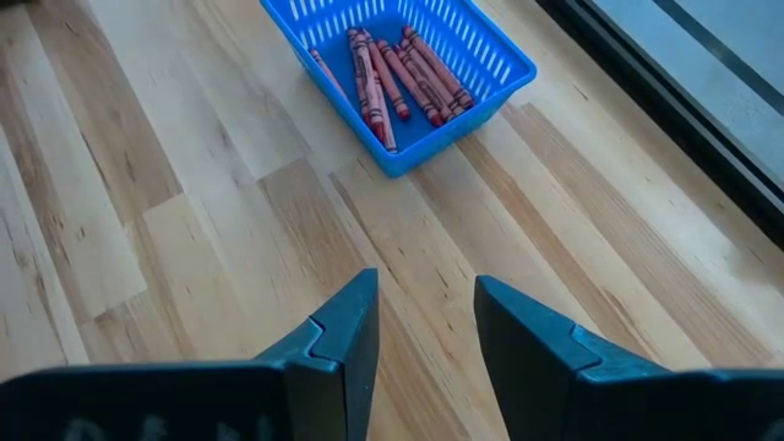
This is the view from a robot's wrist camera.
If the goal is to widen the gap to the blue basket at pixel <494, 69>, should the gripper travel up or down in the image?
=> down
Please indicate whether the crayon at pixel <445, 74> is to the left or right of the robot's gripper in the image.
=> right
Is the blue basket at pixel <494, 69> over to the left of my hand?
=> no
